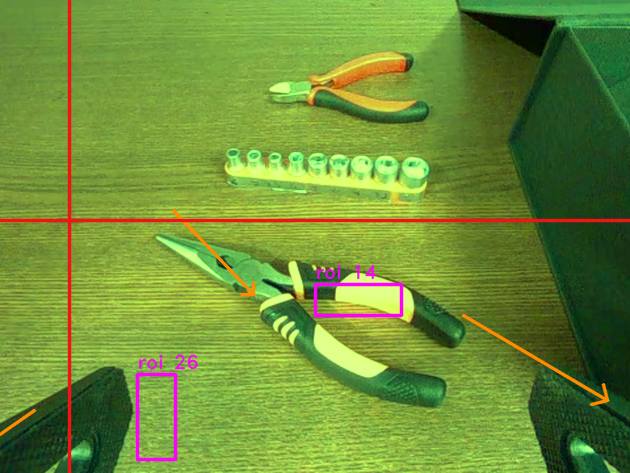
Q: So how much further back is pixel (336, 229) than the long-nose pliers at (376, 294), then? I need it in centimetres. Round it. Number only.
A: 4
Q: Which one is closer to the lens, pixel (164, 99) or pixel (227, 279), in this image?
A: pixel (227, 279)
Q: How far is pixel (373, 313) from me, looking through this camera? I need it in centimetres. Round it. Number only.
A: 22
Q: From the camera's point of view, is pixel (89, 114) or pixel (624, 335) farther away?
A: pixel (89, 114)
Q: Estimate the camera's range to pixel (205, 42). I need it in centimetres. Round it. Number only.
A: 36
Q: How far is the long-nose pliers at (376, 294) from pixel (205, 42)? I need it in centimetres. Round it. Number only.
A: 27
